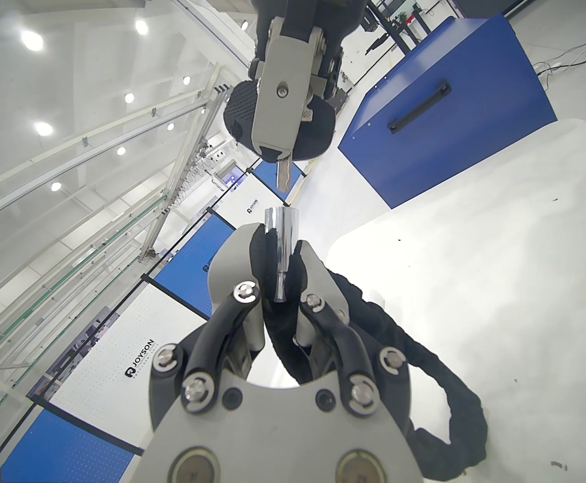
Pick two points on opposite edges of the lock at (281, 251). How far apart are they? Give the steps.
Real span ≈ 4.9 cm
Edge pixels: (281, 206), (281, 302)
Span in pixels = 302 - 206 = 96 px
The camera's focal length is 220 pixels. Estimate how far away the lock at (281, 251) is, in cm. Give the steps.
Distance = focal length * real span / span in pixels = 220 * 4.9 / 96 = 11.2 cm
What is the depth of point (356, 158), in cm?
61.8
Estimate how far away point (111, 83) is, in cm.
331.7
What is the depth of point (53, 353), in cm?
399.3
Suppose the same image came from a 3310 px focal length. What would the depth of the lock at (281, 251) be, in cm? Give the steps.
Distance = focal length * real span / span in pixels = 3310 * 4.9 / 96 = 168.9 cm
